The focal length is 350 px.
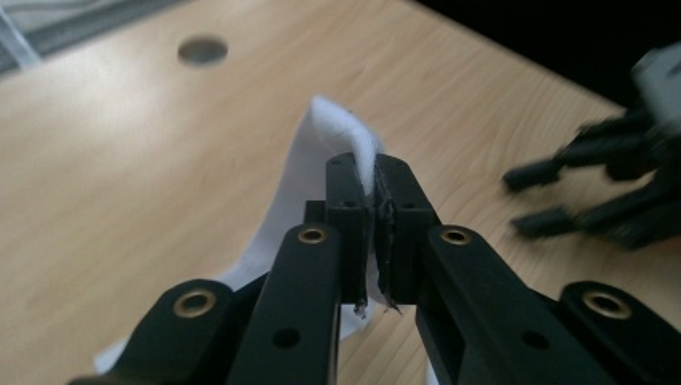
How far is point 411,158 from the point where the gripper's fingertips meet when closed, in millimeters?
196

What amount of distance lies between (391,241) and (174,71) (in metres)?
0.320

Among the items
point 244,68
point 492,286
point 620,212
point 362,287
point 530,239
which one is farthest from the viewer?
point 244,68

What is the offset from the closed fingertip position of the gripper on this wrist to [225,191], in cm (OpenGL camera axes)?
(-9.6, 0.3, -15.0)

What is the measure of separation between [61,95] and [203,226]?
0.612ft

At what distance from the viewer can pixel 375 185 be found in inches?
4.30

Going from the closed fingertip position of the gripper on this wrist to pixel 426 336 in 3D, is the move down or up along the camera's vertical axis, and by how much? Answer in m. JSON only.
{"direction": "down", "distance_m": 0.031}

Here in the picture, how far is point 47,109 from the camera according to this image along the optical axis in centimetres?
28.7

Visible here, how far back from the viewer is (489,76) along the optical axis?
37.2cm

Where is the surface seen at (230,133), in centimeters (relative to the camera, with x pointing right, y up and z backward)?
(-9.3, 4.9, -29.2)

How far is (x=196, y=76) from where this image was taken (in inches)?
12.83

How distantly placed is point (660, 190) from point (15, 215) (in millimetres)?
413

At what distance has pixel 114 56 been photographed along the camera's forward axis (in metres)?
0.329

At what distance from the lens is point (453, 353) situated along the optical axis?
7.1 centimetres

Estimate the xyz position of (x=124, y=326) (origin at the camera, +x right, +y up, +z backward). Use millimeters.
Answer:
(-129, -80, -206)

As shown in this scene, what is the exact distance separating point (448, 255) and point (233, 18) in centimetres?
39.5

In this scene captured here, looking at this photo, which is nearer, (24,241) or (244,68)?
(24,241)

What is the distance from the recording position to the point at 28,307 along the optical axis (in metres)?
0.207

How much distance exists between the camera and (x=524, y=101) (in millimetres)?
355

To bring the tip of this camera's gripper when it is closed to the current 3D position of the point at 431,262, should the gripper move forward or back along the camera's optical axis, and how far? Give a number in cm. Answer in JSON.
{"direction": "back", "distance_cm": 3.8}

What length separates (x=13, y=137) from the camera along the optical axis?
270mm

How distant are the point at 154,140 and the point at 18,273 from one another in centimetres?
12.4

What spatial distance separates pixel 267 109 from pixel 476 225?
0.660 feet

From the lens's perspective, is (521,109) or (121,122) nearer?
(121,122)

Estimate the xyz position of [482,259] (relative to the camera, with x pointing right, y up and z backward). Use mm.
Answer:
(28, -13, -69)

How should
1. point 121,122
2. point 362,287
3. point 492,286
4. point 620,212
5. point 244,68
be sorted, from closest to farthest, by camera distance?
1. point 492,286
2. point 362,287
3. point 620,212
4. point 121,122
5. point 244,68

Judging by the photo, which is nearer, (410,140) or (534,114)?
(410,140)
